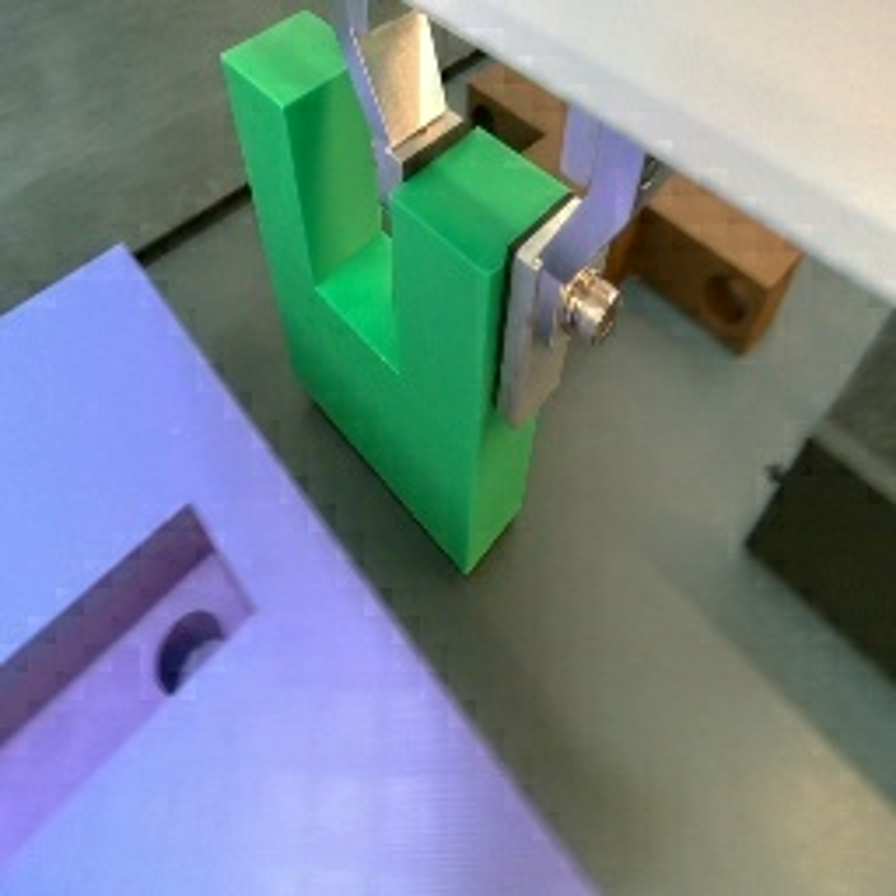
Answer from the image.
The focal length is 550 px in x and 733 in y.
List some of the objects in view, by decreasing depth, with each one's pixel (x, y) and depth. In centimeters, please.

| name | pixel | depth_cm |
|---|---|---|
| brown block | [687, 243] | 23.6 |
| purple plastic block | [99, 670] | 14.7 |
| purple plastic block | [260, 726] | 11.8 |

